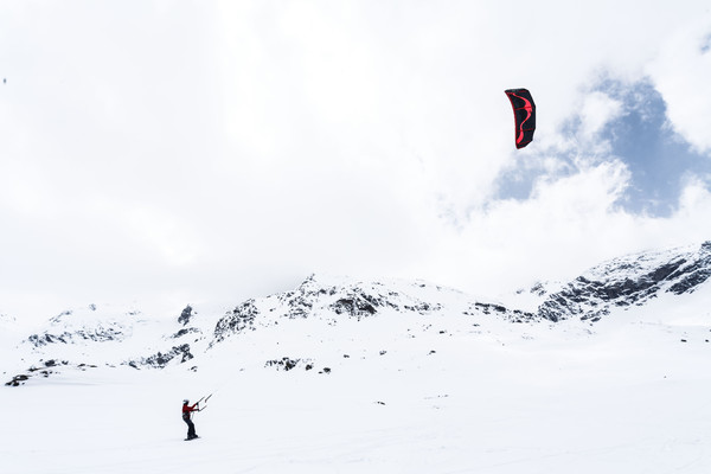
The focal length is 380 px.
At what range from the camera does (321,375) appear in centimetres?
3425

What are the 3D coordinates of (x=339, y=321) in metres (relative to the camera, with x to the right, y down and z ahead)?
(-3.21, 16.99, 75.25)

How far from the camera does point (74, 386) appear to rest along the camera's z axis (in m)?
24.2

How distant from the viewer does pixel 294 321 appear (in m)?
75.9

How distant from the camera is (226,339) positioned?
239 feet

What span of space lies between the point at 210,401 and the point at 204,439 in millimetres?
12093

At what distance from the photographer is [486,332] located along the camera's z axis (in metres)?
44.3

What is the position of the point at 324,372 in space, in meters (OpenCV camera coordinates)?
(-2.92, 12.62, 34.91)

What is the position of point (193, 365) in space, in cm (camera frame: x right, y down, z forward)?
(-2371, 1885, 5503)

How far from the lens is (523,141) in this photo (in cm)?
1711

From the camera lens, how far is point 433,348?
35.2 m

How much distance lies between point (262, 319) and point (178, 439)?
68.6 metres

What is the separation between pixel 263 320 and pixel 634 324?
207 ft

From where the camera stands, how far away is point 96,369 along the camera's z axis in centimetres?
3178

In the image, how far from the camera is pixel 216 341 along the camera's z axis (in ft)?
255

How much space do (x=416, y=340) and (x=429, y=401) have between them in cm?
2203
